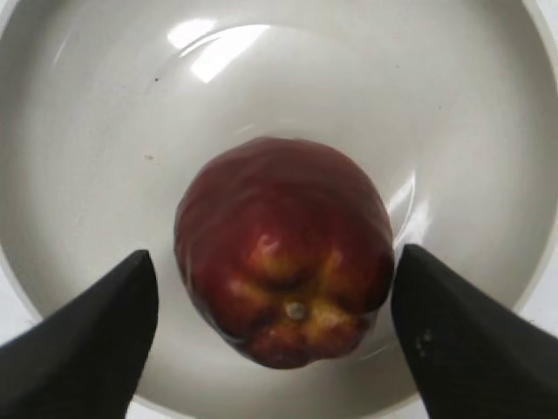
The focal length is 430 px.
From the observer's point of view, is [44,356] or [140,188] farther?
[140,188]

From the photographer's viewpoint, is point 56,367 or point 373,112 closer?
point 56,367

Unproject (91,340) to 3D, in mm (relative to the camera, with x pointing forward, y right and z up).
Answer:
(79, -35, -27)

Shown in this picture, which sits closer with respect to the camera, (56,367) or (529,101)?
(56,367)

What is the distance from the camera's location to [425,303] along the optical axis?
101mm

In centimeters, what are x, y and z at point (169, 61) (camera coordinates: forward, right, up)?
(15.3, -4.0, 4.7)

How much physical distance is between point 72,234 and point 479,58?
6.32 inches

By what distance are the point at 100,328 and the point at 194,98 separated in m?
0.096

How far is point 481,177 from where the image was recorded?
0.159m

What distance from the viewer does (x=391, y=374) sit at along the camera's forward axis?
0.173m

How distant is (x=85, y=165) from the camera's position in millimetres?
159

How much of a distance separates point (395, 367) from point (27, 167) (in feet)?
0.522

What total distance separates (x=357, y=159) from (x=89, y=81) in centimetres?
10.1

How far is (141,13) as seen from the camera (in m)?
0.148

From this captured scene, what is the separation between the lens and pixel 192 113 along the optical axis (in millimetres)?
159

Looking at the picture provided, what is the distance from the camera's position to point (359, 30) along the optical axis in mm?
150

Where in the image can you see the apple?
(283, 289)

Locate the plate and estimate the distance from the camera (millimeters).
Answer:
(105,157), 161 millimeters

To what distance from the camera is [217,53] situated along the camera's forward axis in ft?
0.504
